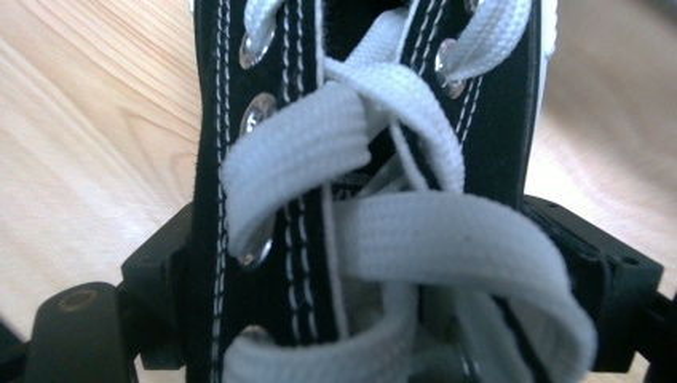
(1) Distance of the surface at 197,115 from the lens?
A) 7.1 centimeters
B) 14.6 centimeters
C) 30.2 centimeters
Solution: B
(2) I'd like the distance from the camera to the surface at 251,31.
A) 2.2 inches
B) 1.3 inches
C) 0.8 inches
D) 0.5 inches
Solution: A
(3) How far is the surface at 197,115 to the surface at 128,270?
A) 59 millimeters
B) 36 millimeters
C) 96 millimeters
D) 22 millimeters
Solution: C
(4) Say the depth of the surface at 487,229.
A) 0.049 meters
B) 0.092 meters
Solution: A
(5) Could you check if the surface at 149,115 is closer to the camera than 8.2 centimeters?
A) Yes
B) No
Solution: B
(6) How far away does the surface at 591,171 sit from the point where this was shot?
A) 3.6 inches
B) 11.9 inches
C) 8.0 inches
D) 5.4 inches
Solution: D
